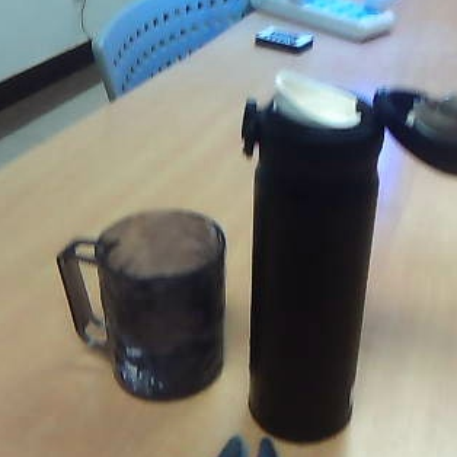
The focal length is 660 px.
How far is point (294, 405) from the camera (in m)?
0.376
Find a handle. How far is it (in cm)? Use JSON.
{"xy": [69, 259], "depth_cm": 41.4}
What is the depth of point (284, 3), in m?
1.201
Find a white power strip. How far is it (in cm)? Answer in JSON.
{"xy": [341, 16], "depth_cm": 113.5}
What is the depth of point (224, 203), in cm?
63.1
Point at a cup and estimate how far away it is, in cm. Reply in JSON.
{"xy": [159, 261], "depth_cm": 43.1}
